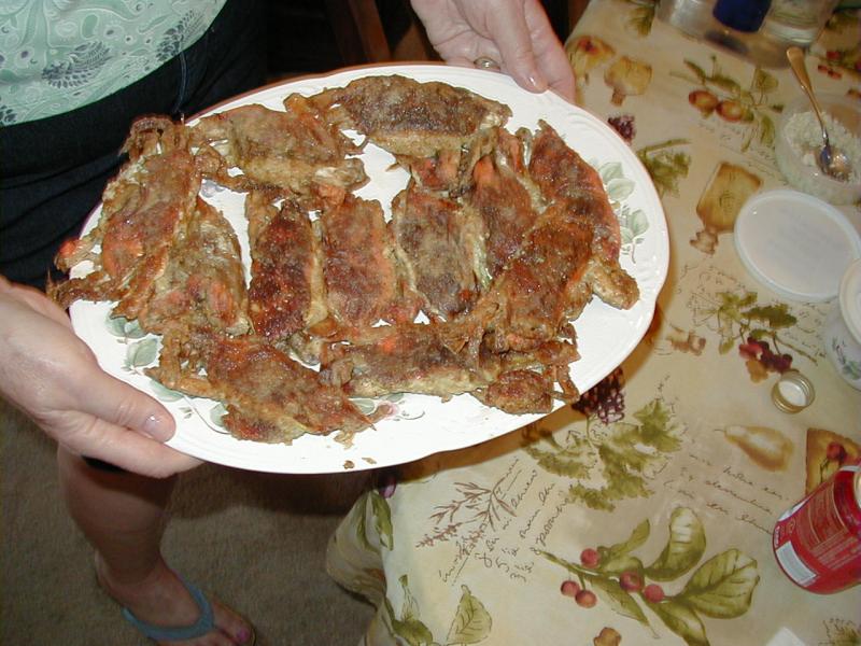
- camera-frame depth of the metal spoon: 31.9 in
